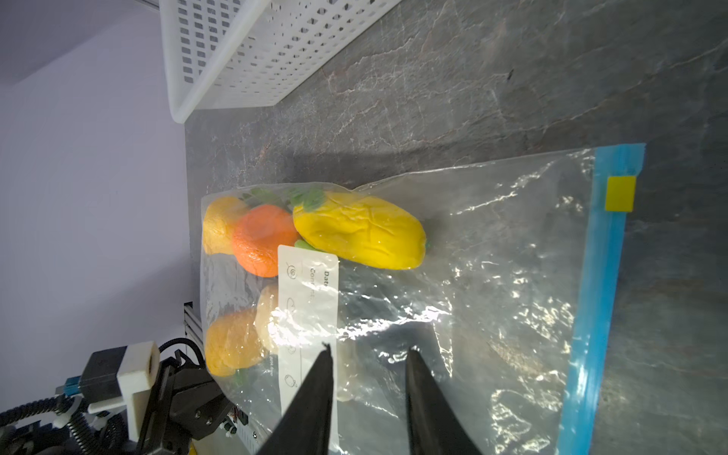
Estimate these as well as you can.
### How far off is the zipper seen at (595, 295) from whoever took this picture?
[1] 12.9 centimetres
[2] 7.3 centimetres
[1] 12.9 centimetres

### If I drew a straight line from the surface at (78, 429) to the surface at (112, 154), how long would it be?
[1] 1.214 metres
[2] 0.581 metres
[2] 0.581 metres

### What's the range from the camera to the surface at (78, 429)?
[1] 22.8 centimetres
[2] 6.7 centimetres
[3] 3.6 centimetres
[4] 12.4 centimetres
[1] 22.8 centimetres

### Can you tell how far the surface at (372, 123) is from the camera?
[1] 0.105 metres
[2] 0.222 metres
[2] 0.222 metres

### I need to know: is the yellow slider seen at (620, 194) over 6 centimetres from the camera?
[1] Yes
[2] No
[1] Yes

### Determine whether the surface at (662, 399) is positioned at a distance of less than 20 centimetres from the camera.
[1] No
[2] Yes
[2] Yes

